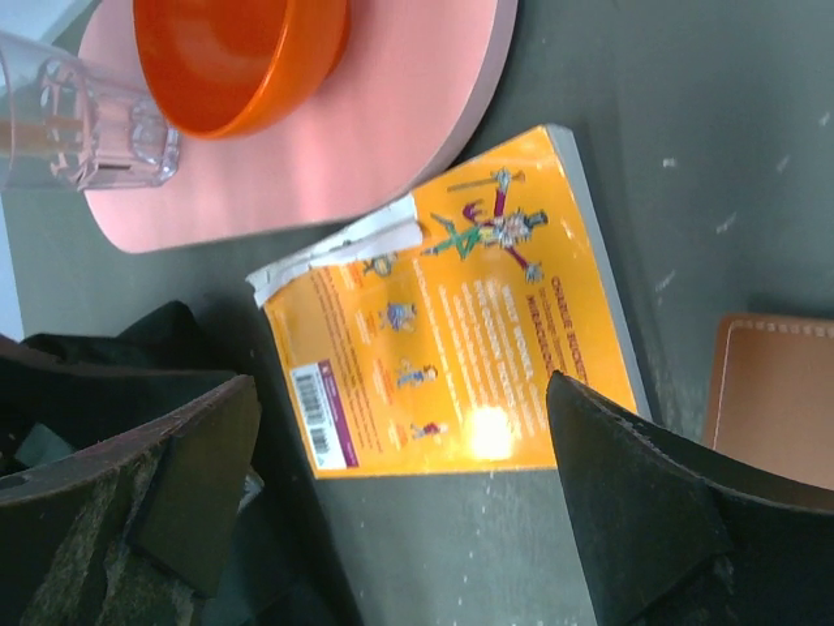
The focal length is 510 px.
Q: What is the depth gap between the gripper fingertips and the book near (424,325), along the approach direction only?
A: 2.7 inches
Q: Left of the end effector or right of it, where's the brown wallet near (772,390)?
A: right
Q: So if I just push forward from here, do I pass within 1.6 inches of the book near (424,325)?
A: no
